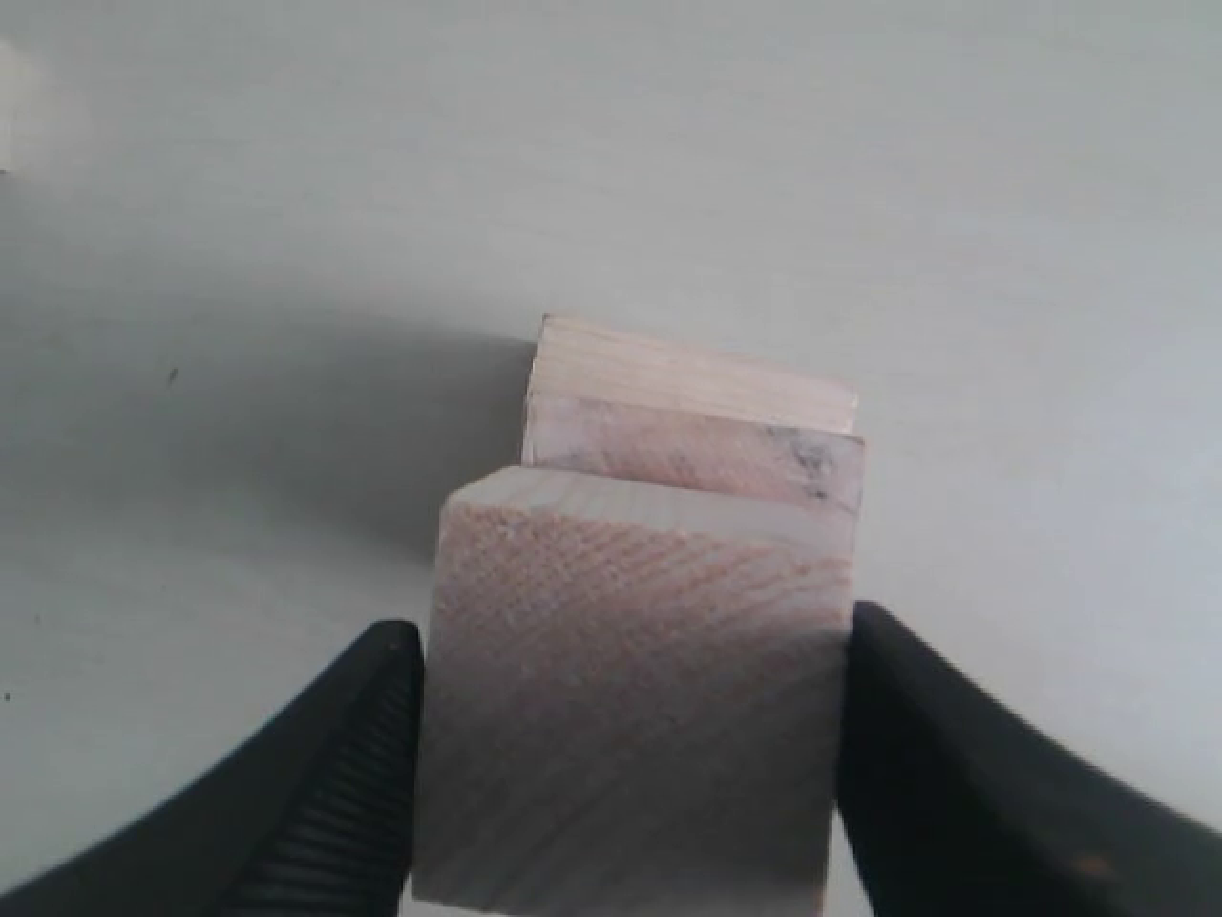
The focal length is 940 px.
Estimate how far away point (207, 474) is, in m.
0.299
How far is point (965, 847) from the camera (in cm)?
8.0
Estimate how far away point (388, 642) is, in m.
0.108
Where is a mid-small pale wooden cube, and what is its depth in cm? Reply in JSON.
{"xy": [631, 736], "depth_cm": 10.6}
